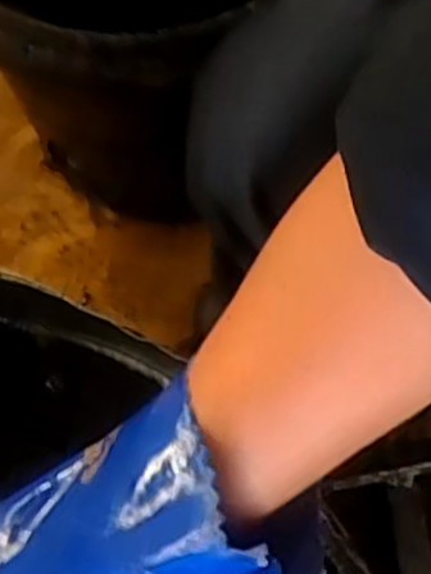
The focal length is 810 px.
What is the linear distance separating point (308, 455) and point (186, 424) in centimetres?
4.1

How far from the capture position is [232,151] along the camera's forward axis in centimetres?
30.7

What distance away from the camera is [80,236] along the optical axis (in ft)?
2.675

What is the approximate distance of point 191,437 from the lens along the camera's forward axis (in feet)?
0.890

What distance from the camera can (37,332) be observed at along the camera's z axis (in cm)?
49.0

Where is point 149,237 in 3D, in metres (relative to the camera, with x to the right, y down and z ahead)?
(-0.066, -0.050, 0.816)

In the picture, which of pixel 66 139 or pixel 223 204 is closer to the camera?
pixel 223 204

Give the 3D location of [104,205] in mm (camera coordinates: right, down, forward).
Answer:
(-110, -82, 809)

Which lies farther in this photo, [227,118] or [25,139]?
[25,139]

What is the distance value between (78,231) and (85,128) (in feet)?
0.676

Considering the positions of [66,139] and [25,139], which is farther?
[25,139]

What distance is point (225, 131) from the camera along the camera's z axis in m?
0.309

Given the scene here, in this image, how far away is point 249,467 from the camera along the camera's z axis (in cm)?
27.6

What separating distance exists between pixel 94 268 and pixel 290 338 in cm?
56.2

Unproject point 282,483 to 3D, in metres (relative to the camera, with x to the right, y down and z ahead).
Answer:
(0.023, 0.065, 0.281)

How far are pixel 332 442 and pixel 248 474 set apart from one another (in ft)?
0.097

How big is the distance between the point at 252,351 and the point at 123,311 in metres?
0.527

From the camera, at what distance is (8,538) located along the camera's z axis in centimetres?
31.5

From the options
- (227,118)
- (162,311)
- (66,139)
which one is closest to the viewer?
(227,118)

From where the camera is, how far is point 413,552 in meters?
0.736

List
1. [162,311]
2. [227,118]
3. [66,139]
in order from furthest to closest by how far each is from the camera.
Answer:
[162,311], [66,139], [227,118]

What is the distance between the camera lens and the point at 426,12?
9.93 inches

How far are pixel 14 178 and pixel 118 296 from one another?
17.3 centimetres
